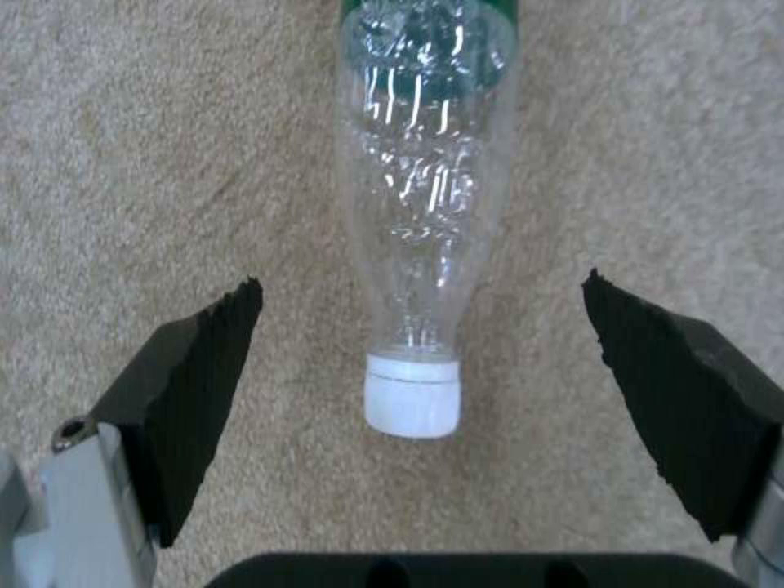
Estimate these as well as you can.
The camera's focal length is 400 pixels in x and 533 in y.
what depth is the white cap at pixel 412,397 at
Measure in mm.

116

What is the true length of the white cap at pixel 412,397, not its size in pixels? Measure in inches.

1.1

